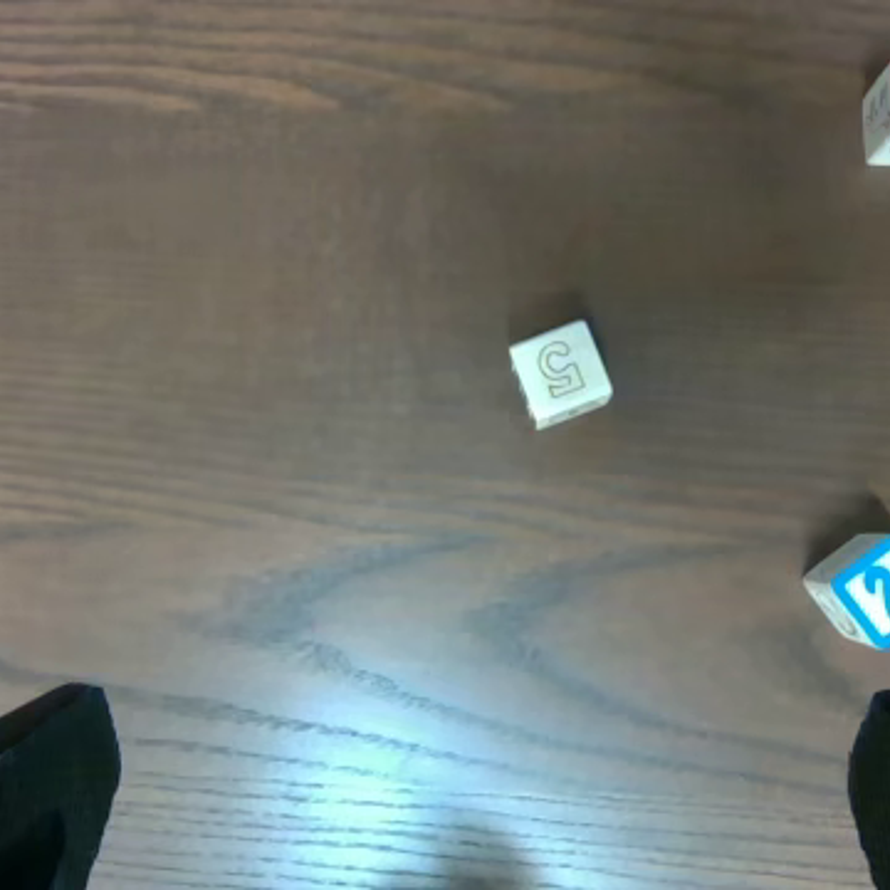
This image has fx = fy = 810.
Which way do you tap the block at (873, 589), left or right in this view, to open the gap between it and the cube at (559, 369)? right
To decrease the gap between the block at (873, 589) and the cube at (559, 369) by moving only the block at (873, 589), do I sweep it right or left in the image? left
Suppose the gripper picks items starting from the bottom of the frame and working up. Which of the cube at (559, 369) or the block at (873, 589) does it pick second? the cube
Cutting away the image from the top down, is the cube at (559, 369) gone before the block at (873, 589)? yes
